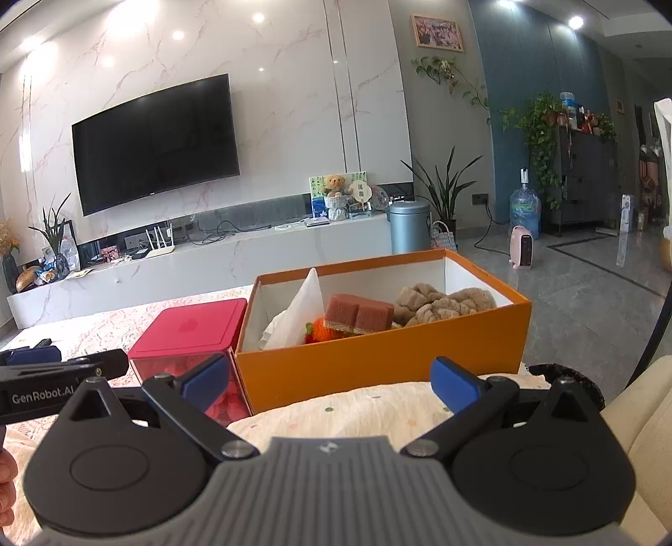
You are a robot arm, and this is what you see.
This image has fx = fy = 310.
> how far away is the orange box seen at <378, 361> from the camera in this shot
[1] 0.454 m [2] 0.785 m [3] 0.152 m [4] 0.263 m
4
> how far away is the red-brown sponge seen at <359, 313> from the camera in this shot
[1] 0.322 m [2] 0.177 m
1
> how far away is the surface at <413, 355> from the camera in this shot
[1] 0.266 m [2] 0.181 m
1
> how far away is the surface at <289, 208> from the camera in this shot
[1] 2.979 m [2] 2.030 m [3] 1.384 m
2
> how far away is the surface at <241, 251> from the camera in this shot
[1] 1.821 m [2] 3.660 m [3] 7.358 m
1
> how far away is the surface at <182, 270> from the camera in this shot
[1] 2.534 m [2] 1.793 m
2
